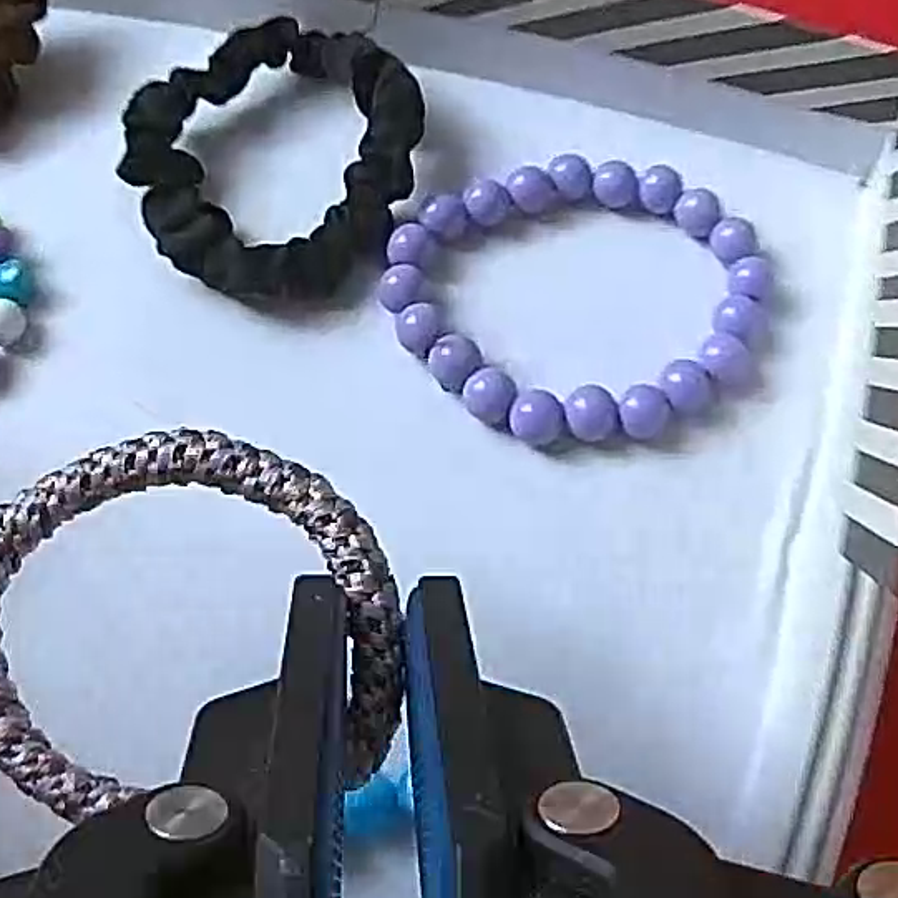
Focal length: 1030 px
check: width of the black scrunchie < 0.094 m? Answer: yes
